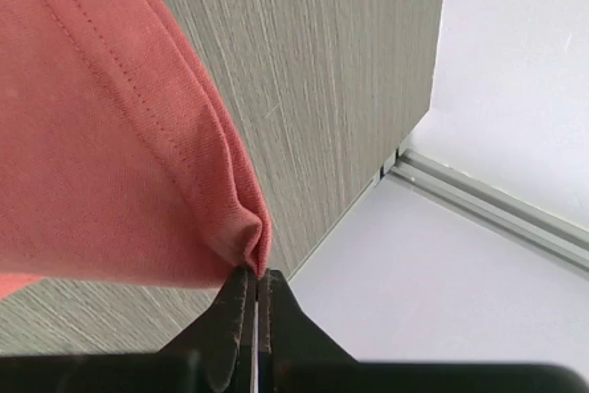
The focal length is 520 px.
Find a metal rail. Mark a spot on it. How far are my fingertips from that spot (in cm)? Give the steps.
Where the fingertips would meet: at (258, 273), depth ≈ 14.9 cm
Metal rail: at (559, 225), depth ≈ 50.4 cm
Ahead = object depth - fingertip depth = 50.4 - 14.9 = 35.5 cm
Right of the fingertips ≈ 28.8 cm
Down from the fingertips ≈ -0.4 cm
Straight-line distance = √(ahead² + right² + down²) = √(35.5² + 28.8² + (-0.4)²) = 45.7 cm
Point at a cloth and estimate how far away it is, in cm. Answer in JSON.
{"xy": [15, 119], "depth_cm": 15.1}
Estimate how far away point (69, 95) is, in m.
0.156
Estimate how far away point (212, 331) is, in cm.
9.2
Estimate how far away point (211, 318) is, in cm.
10.0
